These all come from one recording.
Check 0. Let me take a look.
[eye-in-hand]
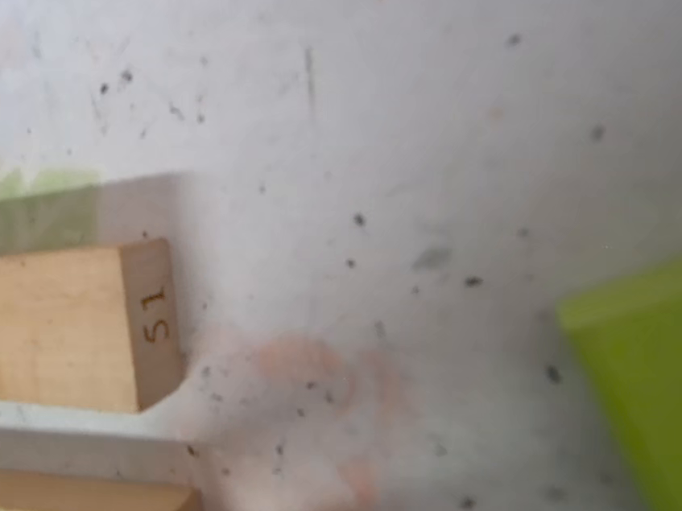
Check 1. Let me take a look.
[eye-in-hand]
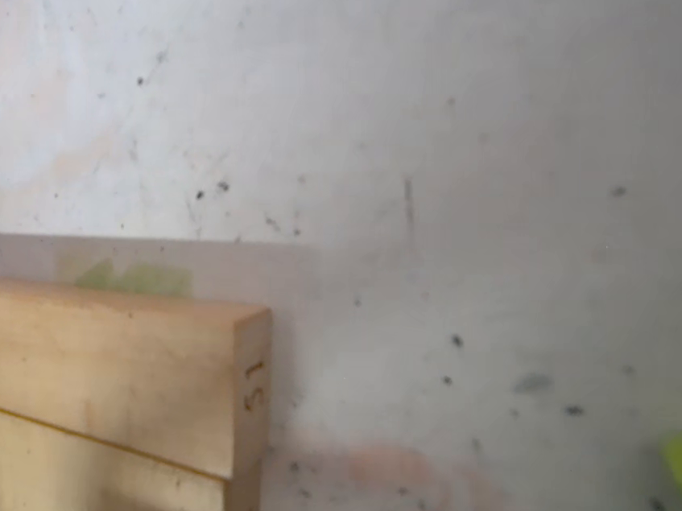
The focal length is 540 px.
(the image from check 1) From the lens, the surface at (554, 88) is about 0.083 metres away.
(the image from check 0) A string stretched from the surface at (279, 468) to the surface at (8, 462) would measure 0.064 metres.
